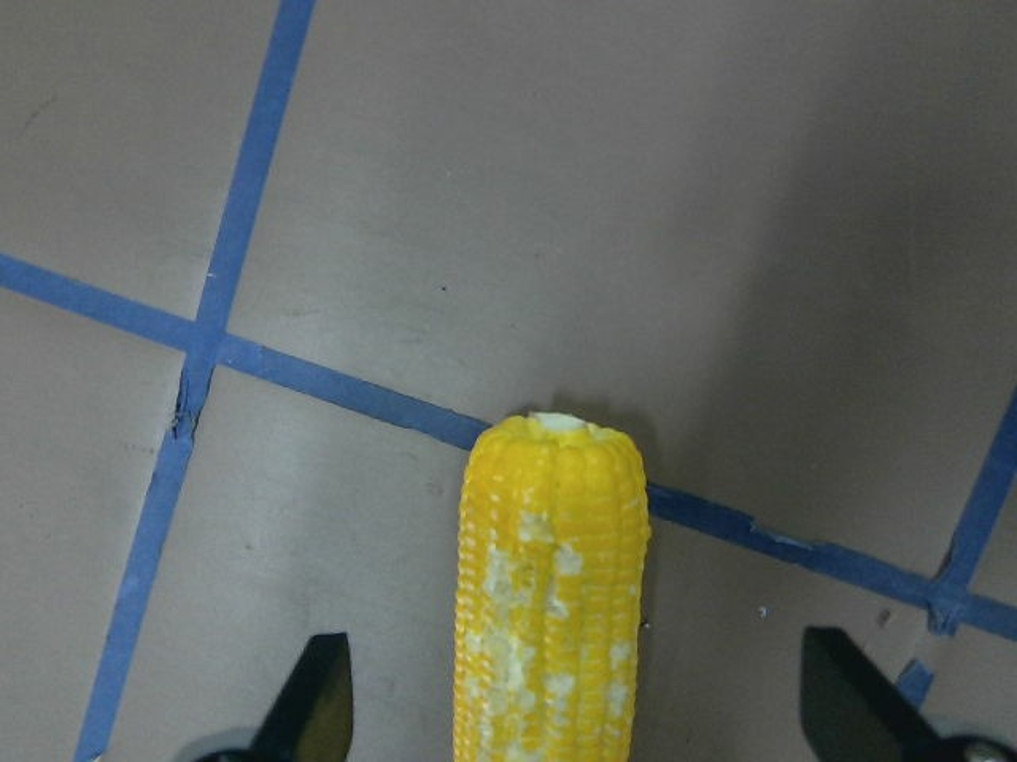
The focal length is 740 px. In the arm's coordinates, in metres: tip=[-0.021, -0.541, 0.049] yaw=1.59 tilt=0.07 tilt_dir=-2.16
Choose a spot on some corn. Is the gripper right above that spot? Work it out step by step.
Corn: at (550, 586)
Going straight down, the gripper lands at: (568, 611)
Gap right in the picture ~ -0.005 m
Gap up in the picture ~ 0.006 m
Picture right, in the arm's axes = (cos(yaw), sin(yaw)) = (cos(1.59), sin(1.59)) = (-0.019, 1.000)
Picture up, in the arm's axes = (-sin(yaw), cos(yaw)) = (-1.000, -0.019)
Move = gap right * picture right + gap up * picture up = -0.005 * (-0.019, 1.000) + 0.006 * (-1.000, -0.019) = (-0.006, -0.005) m
New position = tip + move = (-0.021, -0.541) + (-0.006, -0.005) = (-0.027, -0.546) m
Distance to move = sqrt((-0.006)**2 + (-0.005)**2) = 0.008 m
Lined up (within 0.02 m)? 0.008 < 0.02, so yes
